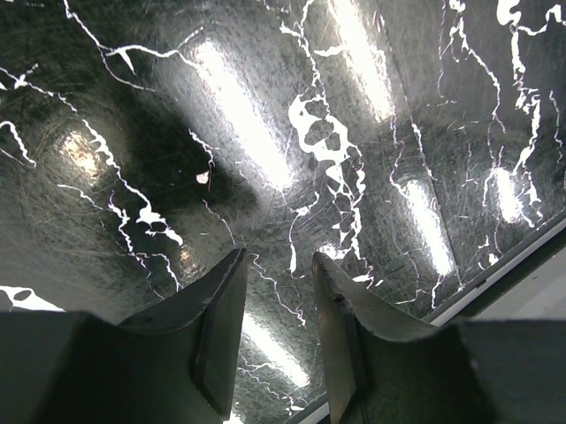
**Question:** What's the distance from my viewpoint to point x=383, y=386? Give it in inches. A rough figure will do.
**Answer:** roughly 2 in

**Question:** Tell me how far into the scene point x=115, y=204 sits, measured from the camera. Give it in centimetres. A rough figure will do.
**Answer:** roughly 15 cm

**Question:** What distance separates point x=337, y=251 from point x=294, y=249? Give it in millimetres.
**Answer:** roughly 29 mm

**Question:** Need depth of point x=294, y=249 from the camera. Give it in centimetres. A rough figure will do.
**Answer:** roughly 20 cm

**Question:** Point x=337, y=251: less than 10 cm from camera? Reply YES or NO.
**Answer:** NO

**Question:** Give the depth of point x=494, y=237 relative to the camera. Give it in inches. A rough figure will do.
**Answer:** roughly 10 in

